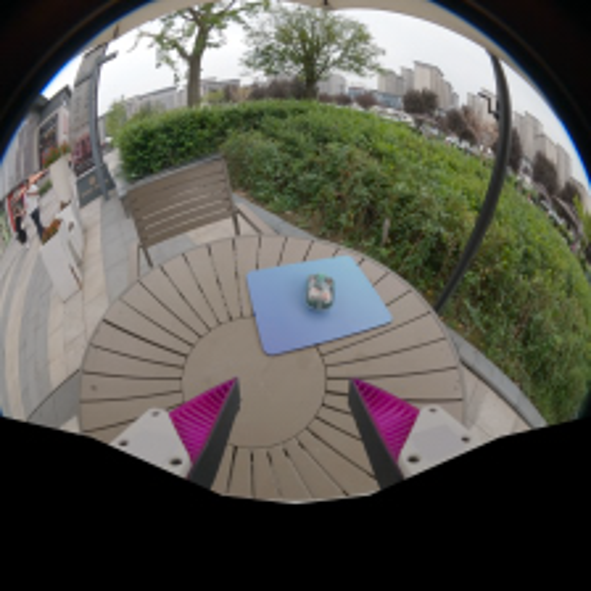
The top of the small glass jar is 0.034 m above the work surface.
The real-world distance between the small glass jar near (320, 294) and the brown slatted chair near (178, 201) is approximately 0.814 m.
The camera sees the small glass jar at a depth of 0.440 m.
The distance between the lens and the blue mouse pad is 0.426 m.
